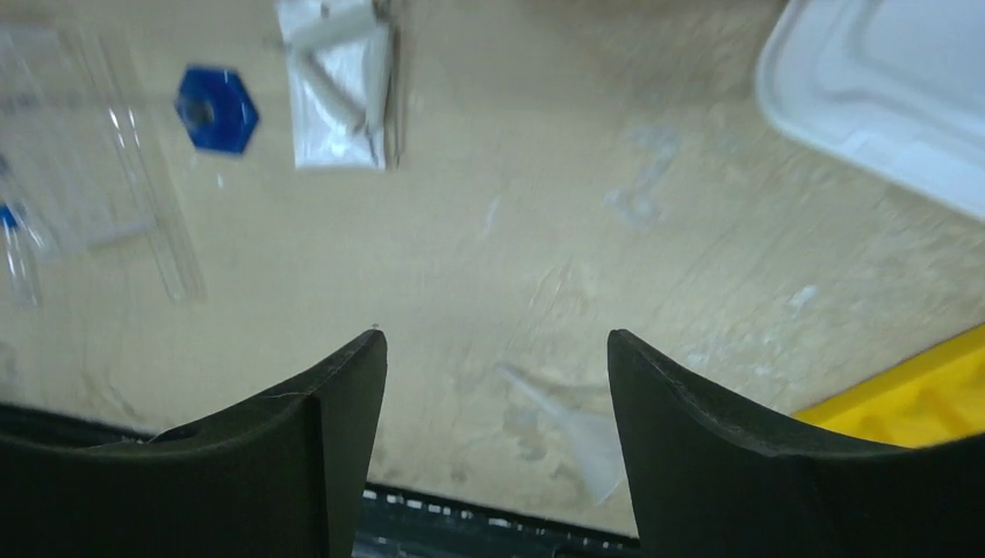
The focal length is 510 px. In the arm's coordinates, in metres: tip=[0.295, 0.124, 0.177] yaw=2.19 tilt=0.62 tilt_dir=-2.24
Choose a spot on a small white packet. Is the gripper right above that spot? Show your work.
Small white packet: at (330, 80)
Where the gripper would land: (553, 230)
Offset right in the picture ≈ -0.132 m
Offset up in the picture ≈ 0.087 m
Picture right, in the arm's axes = (cos(yaw), sin(yaw)) = (cos(2.19), sin(2.19)) = (-0.580, 0.814)
Picture up, in the arm's axes = (-sin(yaw), cos(yaw)) = (-0.814, -0.580)
Move = offset right × picture right + offset up × picture up = -0.132 × (-0.580, 0.814) + 0.087 × (-0.814, -0.580) = (0.006, -0.158) m
Goal = tip + move = (0.295, 0.124) + (0.006, -0.158) = (0.301, -0.034) m
Distance to move = √(0.006² + (-0.158)²) = 0.158 m
Lined up (within 0.02 m)? 0.158 ≥ 0.02, so no
